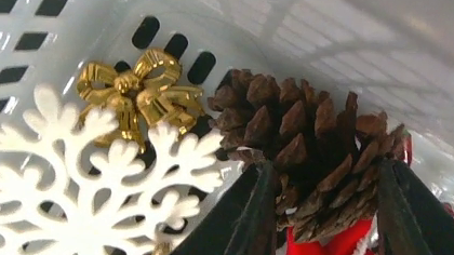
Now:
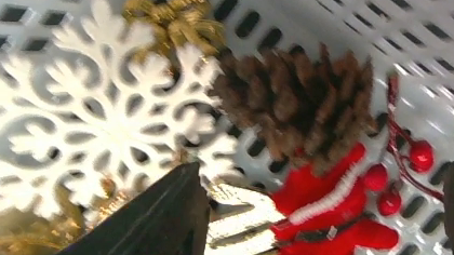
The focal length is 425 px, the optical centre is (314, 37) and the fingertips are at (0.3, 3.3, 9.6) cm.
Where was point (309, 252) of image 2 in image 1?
out of view
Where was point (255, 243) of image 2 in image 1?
out of view
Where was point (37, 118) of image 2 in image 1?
out of view
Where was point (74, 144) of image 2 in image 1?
[31, 254]
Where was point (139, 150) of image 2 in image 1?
[114, 247]
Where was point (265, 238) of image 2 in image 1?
out of view
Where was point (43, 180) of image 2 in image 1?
out of view
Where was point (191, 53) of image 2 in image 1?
[165, 135]
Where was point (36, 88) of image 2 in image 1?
out of view
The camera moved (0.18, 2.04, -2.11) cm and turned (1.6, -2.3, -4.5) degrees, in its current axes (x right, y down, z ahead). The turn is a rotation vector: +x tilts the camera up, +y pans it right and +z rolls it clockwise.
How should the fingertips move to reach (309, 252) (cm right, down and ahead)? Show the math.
Match in image 1: out of view, so can't triangulate
Depth by eye ≈ 13.0 cm
Right of the camera = (x - centre x) * depth / focal length = (309 - 314) * 13.0 / 425 = -0.2 cm
Down from the camera = (y - centre y) * depth / focal length = (252 - 37) * 13.0 / 425 = 6.6 cm
Offset = (right, down, depth) - fingertips = (-0.2, 6.6, 13.0) - (0.3, 3.3, 9.6) = (-0.5, 3.3, 3.4) cm
Between the fingers? no
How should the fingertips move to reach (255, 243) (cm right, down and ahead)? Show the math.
Match in image 1: out of view, so can't triangulate
Depth by eye ≈ 14.7 cm
Right of the camera = (x - centre x) * depth / focal length = (255 - 314) * 14.7 / 425 = -2.0 cm
Down from the camera = (y - centre y) * depth / focal length = (243 - 37) * 14.7 / 425 = 7.1 cm
Offset = (right, down, depth) - fingertips = (-2.0, 7.1, 14.7) - (0.3, 3.3, 9.6) = (-2.3, 3.8, 5.1) cm
Between the fingers? no
